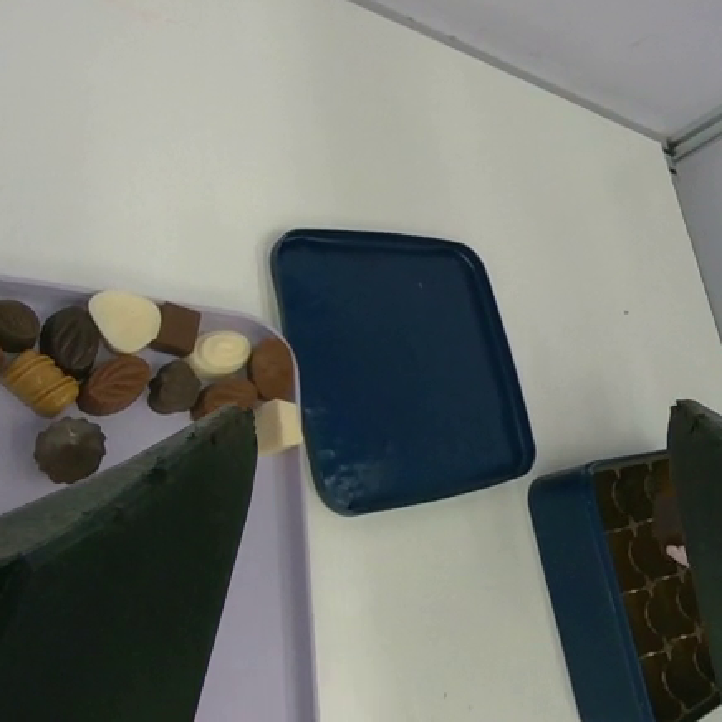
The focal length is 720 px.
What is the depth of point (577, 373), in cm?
62.0
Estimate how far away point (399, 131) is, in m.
0.578
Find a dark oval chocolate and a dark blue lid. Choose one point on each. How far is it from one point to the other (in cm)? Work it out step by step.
Dark oval chocolate: pixel (68, 341), depth ≈ 33.8 cm
Dark blue lid: pixel (414, 423), depth ≈ 48.0 cm
Gap across the image ≈ 16.4 cm
Depth gap = 48.0 − 33.8 = 14.2 cm
Distance = √(gap across the image² + depth gap²) = √(16.4² + 14.2²) = 21.7 cm
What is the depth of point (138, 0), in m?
0.453
